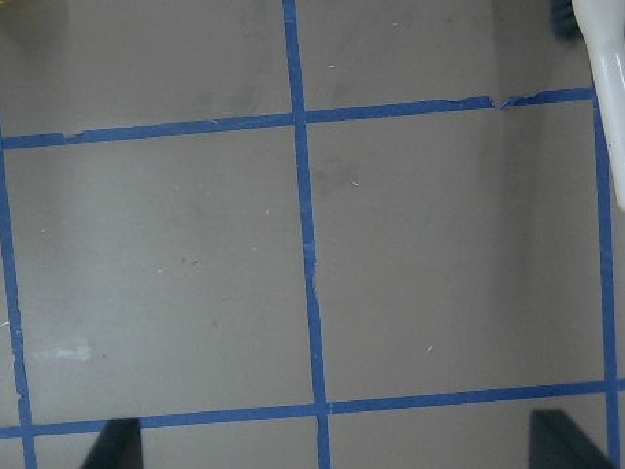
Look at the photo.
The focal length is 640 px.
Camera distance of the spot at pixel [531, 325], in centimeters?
53.2 centimeters.
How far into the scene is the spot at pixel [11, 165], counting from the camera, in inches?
19.7 inches.
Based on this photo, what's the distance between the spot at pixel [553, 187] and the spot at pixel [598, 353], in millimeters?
142 millimeters.
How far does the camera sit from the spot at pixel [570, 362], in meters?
0.537 meters.
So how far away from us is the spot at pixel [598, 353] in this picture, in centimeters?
53.7 centimeters.
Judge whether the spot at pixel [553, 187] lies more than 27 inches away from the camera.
No.
